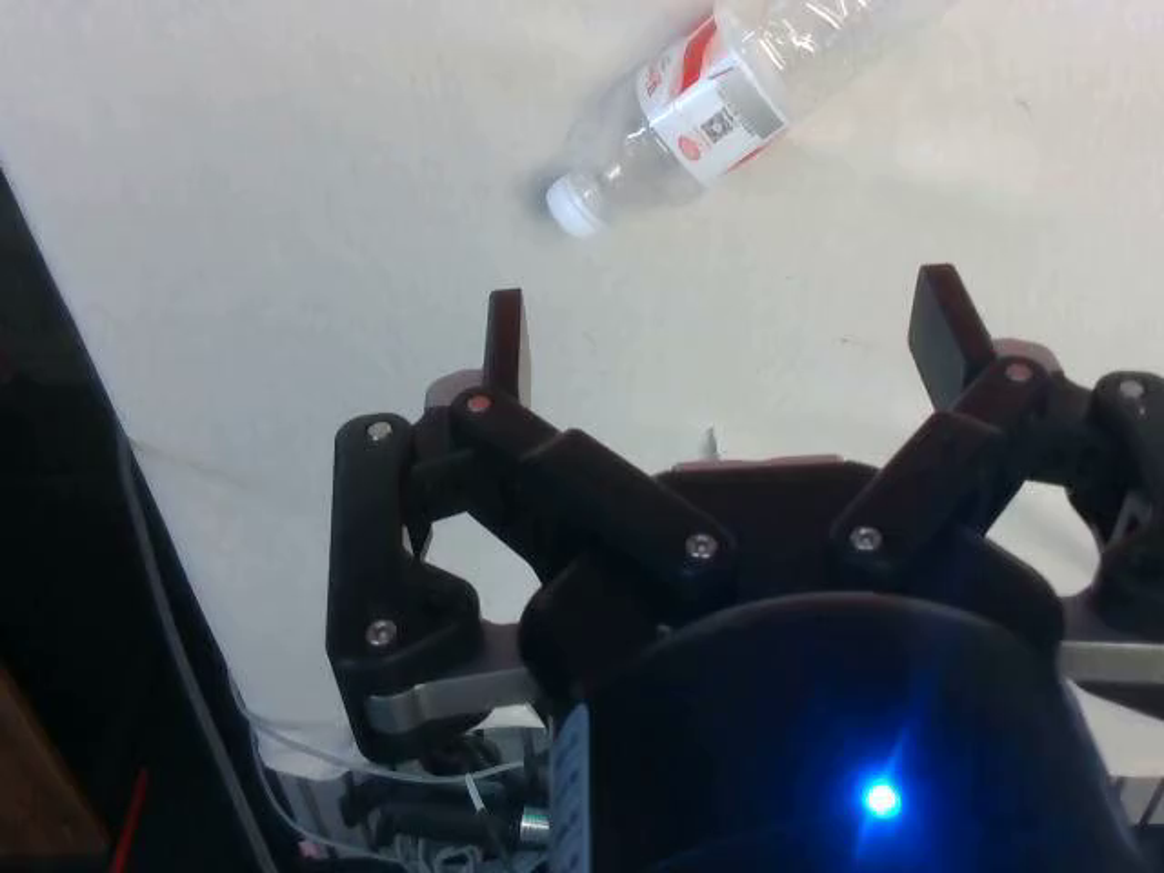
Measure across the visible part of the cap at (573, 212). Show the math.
True size ≈ 3.1 cm
Opposite edges: (553, 182), (588, 235)
Apparent size = √((588 - 553)² + (235 - 182)²) = 64 px
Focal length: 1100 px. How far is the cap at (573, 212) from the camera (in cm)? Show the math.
Distance = focal length · true size / apparent size = 1100 · 3.1 / 64 = 53.3 cm
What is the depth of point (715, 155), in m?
0.51
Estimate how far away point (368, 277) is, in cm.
62.6
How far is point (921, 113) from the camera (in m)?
0.56
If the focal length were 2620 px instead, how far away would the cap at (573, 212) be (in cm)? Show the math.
Distance = focal length · true size / apparent size = 2620 · 3.1 / 64 = 126.9 cm
